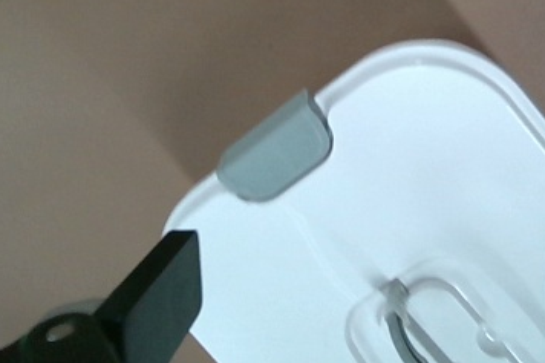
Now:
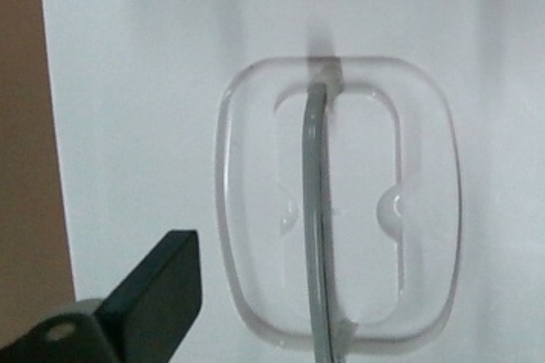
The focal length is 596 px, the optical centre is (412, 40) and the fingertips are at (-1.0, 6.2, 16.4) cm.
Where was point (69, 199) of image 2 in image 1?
out of view
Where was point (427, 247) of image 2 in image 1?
[528, 346]
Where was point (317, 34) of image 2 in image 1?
[373, 275]
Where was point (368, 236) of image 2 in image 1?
out of view
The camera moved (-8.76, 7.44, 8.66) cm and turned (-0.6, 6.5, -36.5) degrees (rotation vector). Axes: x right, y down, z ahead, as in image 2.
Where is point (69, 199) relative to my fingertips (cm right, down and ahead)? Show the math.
In image 1: out of view, so can't triangulate
Depth ≈ 24.0 cm
Right of the camera ≈ -14.0 cm
Down from the camera ≈ 6.5 cm
From the fingertips = (right, down, depth) − fingertips = (-14.0, 6.5, 24.0) − (-1.0, 6.2, 16.4) = (-13.0, 0.3, 7.6) cm
Would closing now pinch that exact spot? no
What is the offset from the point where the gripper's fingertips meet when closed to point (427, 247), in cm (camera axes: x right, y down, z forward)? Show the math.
In image 1: (528, 346)
Lens distortion: small
With the camera's turn undone = (528, 346) rotated by (0.6, -6.5, 36.5) degrees = (262, 328)
Disparity in x = 262 − 427 = -165 px
Pixels from centre = 262 − 412 = -150 px
Depth = (focal length × move right − pixels from centre × move ahead) / disparity = (596 × (-8.76) − (-150) × 8.66) / (-165) = (-5220.96 − (-1299)) / (-165) = -3921.96 / (-165) = 23.8 cm
Right of the camera = (x − centre x) × depth / focal length = (427 − 412) × 23.8 / 596 = 0.6 cm
Down from the camera = (y − centre y) × depth / focal length = (247 − 40) × 23.8 / 596 = 8.3 cm
From the fingertips = (right, down, depth) − fingertips = (0.6, 8.3, 23.8) − (-1.0, 6.2, 16.4) = (1.6, 2.1, 7.4) cm
Would closing now pinch that exact spot? no
